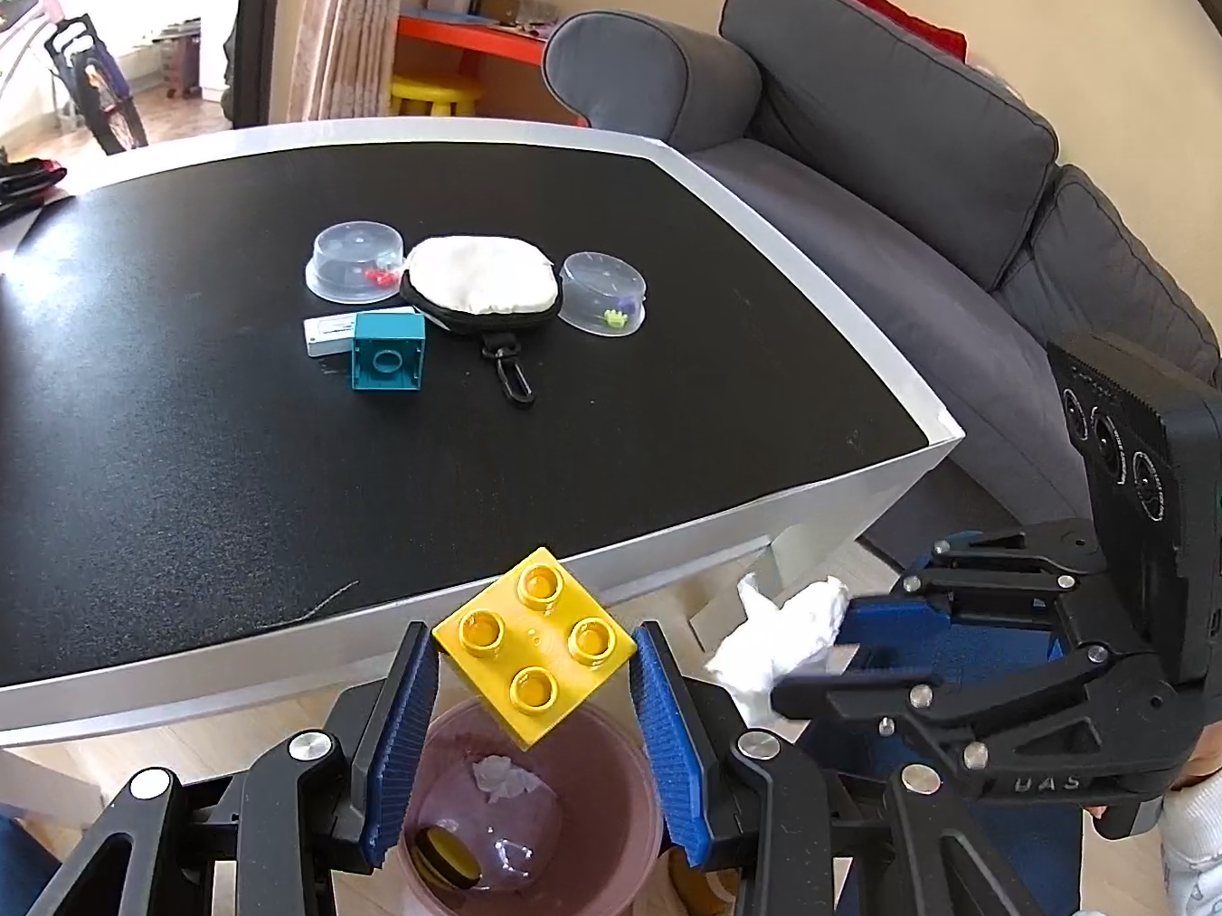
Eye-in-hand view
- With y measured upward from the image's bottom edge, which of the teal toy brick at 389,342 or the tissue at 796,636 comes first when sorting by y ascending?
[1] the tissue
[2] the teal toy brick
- [1]
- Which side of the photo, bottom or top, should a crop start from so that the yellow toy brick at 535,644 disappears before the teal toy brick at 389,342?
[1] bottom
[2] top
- [1]
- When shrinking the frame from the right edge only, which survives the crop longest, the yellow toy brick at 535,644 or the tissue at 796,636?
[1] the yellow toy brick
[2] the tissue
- [1]
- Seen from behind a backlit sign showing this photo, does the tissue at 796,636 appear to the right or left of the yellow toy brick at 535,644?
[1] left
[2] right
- [1]
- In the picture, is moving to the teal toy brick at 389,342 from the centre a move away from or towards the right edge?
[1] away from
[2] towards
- [1]
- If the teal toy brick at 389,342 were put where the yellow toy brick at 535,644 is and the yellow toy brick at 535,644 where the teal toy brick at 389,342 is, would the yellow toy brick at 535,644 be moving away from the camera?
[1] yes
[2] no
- [1]
